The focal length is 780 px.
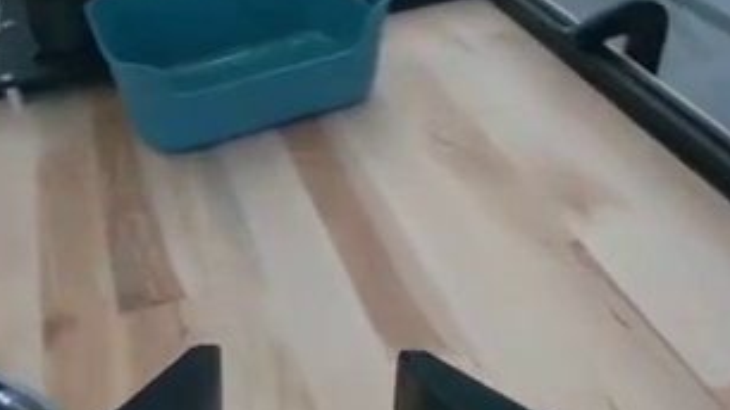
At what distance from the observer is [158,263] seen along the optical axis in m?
0.447

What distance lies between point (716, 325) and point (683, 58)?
231.7cm

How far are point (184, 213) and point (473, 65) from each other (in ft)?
0.862

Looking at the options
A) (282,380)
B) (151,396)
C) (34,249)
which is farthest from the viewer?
(34,249)

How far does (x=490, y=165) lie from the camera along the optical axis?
51.8 cm

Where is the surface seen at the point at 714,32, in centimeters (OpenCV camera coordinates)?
(107.3, -53.5, 266.0)

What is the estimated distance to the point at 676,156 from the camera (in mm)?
519

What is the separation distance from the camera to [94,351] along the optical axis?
392 millimetres

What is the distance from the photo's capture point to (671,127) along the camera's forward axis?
52.7cm

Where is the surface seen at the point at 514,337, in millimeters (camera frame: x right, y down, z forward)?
(73, 67, 401)

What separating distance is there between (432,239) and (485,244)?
0.096ft

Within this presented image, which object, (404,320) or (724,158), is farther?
(724,158)

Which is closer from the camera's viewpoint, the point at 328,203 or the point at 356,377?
the point at 356,377

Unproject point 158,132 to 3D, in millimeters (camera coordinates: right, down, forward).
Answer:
(-143, -50, 522)

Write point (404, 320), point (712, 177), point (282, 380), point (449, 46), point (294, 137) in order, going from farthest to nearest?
point (449, 46)
point (294, 137)
point (712, 177)
point (404, 320)
point (282, 380)

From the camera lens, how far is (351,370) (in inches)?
15.10

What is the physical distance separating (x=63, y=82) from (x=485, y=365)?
417mm

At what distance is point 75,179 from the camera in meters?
0.515

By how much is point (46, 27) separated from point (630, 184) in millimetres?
446

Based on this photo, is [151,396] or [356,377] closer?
[151,396]

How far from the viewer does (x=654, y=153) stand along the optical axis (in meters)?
0.523

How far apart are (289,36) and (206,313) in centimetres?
31.1

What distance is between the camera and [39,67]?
0.598m
